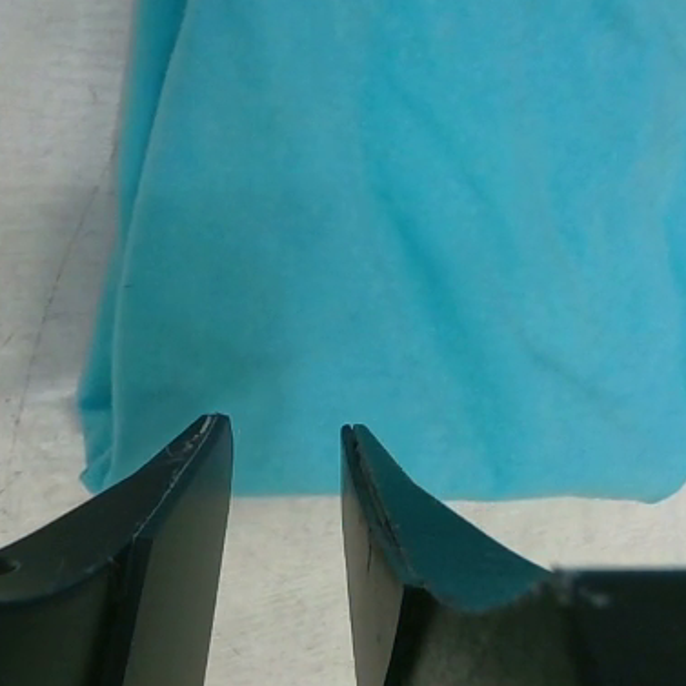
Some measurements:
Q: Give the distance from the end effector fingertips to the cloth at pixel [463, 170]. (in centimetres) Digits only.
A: 9.5
